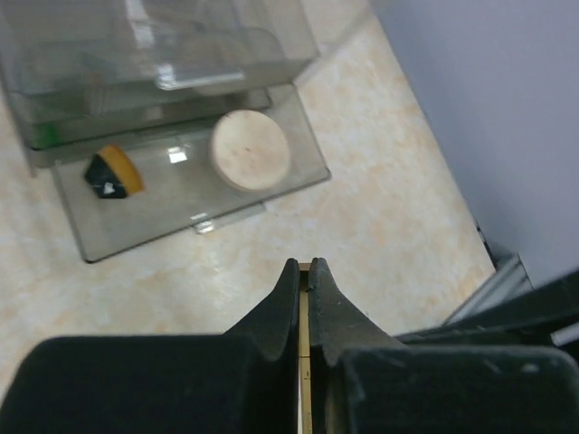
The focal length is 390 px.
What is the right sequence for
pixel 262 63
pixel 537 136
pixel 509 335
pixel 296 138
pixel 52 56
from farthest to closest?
pixel 537 136 > pixel 296 138 > pixel 262 63 > pixel 52 56 > pixel 509 335

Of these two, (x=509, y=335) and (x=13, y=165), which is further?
(x=13, y=165)

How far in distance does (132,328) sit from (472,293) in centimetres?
51.4

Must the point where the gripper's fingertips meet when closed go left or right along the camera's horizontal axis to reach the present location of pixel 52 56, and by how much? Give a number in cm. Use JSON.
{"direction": "left", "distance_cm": 15.5}

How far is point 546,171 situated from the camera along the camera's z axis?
1.978ft

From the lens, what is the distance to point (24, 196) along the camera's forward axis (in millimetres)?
370

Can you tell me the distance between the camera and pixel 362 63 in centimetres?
61.3

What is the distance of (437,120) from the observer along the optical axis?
2.352ft

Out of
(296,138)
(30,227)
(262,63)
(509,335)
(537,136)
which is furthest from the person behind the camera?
(537,136)

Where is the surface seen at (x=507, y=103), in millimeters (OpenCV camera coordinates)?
(350, -182, 607)

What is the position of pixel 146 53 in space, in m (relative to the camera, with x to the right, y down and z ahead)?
(-0.101, -0.115, 0.279)

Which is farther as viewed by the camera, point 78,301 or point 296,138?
point 296,138

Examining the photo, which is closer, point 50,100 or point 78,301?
point 50,100

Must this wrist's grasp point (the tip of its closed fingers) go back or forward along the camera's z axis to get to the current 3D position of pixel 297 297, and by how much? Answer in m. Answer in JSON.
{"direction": "back", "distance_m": 0.046}

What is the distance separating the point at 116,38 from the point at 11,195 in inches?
7.71

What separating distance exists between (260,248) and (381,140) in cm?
26.8

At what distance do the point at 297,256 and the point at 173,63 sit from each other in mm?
275

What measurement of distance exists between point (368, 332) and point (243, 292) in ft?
1.245

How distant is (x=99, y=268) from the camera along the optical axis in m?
0.387

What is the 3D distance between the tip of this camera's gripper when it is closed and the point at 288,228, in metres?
0.343

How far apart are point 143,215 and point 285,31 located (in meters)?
0.232

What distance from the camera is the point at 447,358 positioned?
0.106 feet

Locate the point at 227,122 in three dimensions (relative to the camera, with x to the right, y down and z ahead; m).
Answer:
(-0.063, -0.096, 0.401)

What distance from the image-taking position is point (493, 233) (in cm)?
72.2

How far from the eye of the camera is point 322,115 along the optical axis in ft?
1.822

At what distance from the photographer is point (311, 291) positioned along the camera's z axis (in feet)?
0.353

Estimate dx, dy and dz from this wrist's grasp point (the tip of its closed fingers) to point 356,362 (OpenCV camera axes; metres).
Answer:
(-0.001, -0.006, -0.114)
